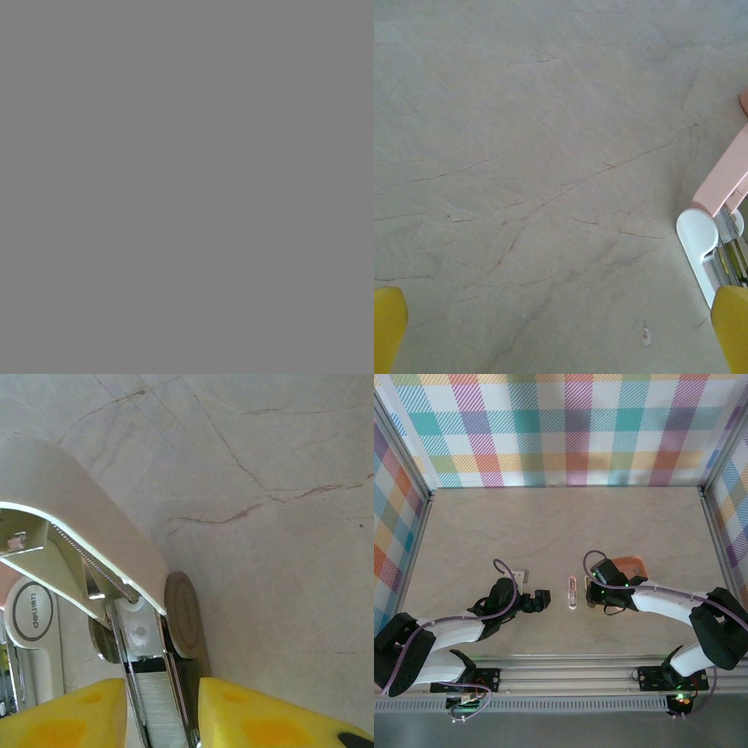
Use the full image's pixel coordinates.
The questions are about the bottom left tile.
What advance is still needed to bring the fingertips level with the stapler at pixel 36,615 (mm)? 38 millimeters.
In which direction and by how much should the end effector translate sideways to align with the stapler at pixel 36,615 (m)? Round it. 0.04 meters left.
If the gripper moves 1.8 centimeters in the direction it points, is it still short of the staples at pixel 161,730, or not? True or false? False.
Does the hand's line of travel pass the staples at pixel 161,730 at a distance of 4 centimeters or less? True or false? True.
